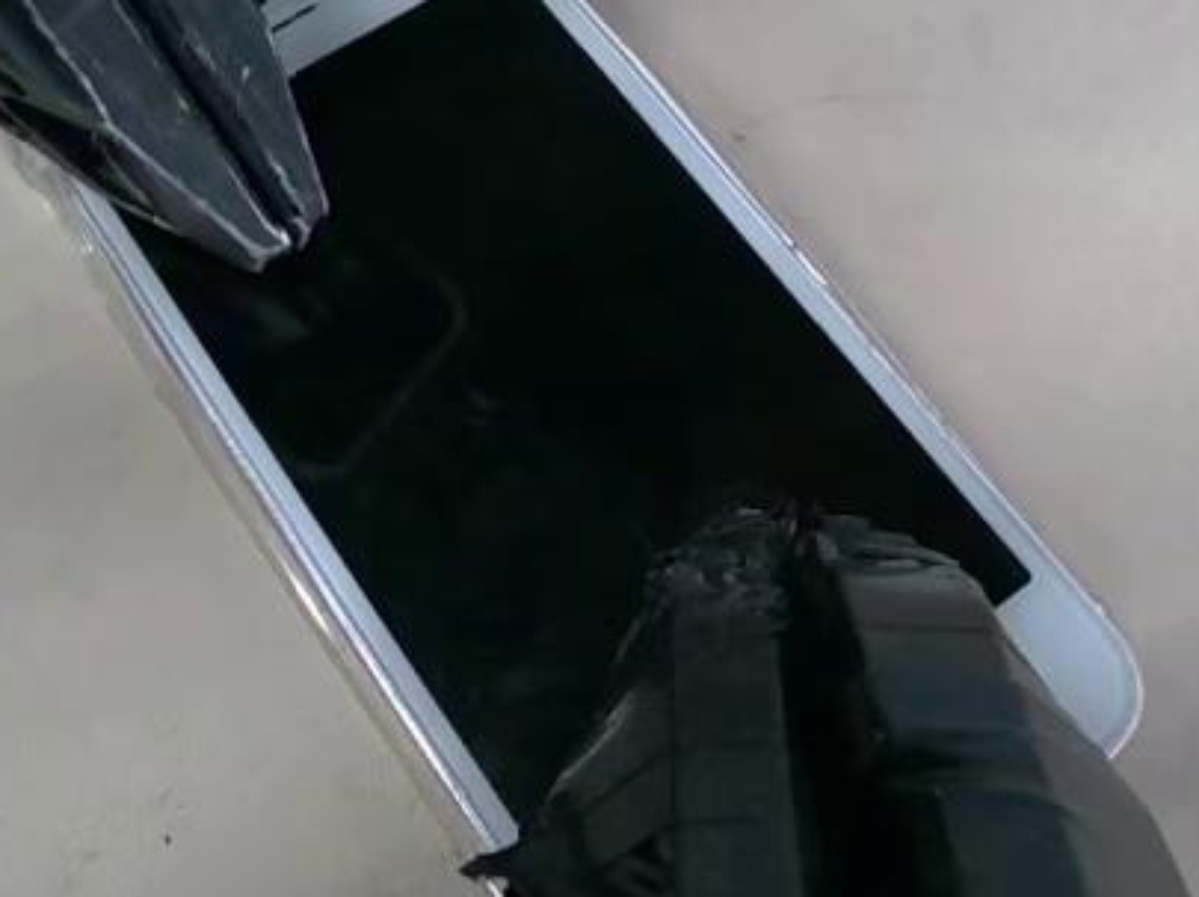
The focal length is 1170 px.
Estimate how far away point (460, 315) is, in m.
0.121
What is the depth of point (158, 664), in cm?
11.8
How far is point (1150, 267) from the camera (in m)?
0.126
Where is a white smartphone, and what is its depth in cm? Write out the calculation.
Pixel: (685, 368)
Endpoints: (329, 640), (798, 251)
Size in the image = sqrt((798 - 329)^2 + (640 - 251)^2) = 609 px
True size: about 6.3 cm
Distance from the camera = focal length * true size / size in the image = 1170 * 6.3 / 609 = 12.1 cm
